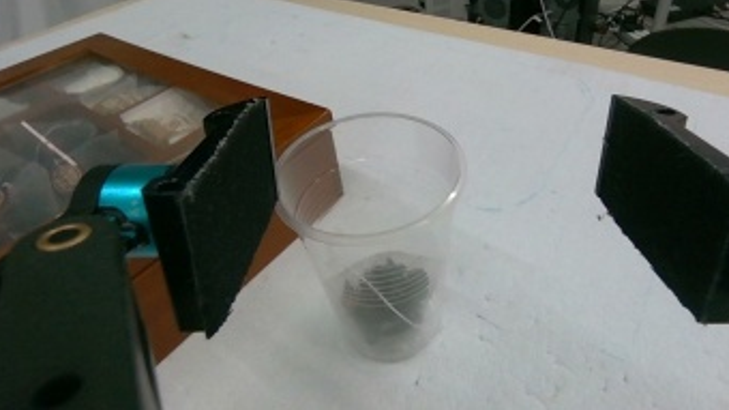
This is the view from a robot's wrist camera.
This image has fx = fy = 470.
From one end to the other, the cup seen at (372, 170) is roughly 10.5 centimetres.
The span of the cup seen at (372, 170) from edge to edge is 5.2 centimetres.
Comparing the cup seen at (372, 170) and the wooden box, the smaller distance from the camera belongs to the cup.
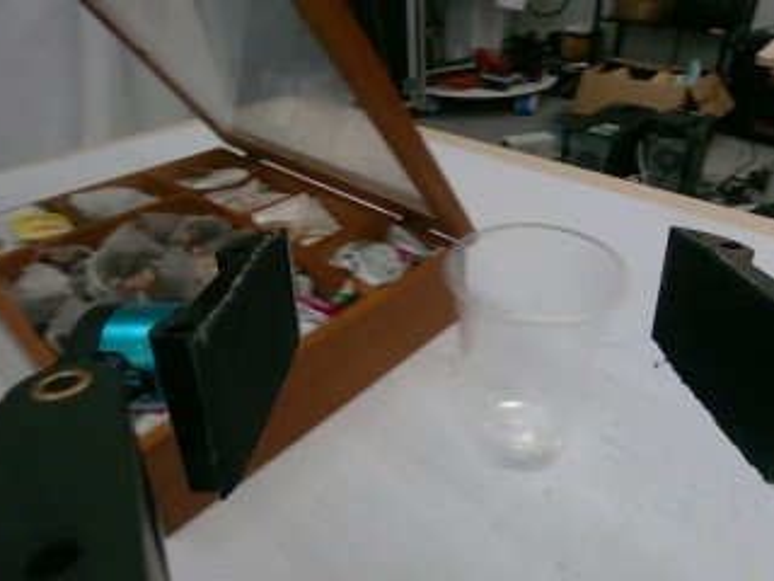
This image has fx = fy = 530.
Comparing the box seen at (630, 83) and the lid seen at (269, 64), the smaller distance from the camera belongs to the lid.
